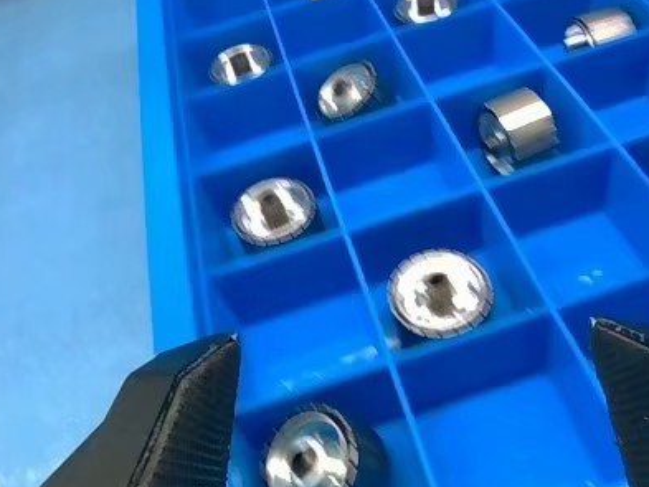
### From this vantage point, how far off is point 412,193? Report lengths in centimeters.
From the lens, point 412,193 is about 28.2 cm away.

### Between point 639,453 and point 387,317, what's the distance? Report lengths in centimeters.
Point 639,453 and point 387,317 sit about 14.9 cm from each other.

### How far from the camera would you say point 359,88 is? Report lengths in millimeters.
In this image, the depth of point 359,88 is roughly 293 mm.

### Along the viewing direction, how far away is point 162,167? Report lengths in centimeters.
Point 162,167 is at a depth of 24.4 cm.

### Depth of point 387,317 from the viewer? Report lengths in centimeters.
The range from the camera to point 387,317 is 23.5 cm.

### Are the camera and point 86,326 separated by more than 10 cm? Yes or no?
Yes

